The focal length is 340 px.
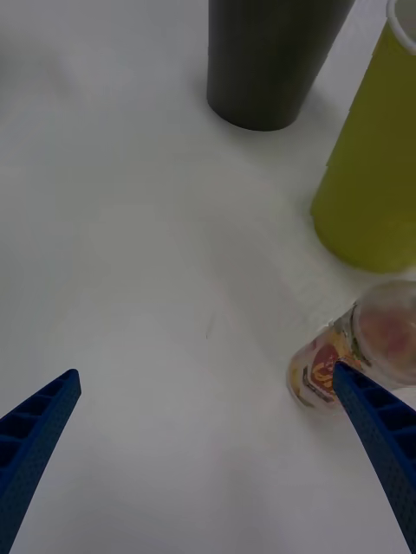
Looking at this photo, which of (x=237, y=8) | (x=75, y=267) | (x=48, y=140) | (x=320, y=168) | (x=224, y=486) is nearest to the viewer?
(x=224, y=486)

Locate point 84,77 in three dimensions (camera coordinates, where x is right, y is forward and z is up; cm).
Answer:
(-19.1, 53.7, 32.3)

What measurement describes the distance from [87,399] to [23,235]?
19.5 centimetres

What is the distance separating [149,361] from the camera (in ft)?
1.06

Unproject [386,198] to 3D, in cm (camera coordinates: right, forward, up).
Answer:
(17.2, 32.1, 7.7)

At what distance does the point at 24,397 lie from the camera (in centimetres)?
28.9

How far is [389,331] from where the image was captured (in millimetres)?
203

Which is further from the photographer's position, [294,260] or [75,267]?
[294,260]

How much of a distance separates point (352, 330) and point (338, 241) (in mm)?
211

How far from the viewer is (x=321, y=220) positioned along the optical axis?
16.56 inches

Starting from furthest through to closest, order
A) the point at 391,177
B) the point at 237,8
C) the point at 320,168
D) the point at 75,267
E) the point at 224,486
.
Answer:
the point at 320,168 > the point at 237,8 > the point at 75,267 > the point at 391,177 > the point at 224,486

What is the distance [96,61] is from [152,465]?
608mm

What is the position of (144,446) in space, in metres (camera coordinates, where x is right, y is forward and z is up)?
(-0.050, 0.284, -0.140)

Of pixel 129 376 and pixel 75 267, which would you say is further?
pixel 75 267

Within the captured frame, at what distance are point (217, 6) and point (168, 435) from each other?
0.49 m

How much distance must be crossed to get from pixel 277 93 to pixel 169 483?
0.49 m

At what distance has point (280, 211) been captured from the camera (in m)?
0.45

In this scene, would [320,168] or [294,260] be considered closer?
[294,260]

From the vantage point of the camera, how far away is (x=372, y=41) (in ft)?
2.28

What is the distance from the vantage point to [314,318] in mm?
377

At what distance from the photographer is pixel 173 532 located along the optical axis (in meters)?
0.26

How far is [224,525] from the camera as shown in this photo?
0.27m

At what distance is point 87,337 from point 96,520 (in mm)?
148
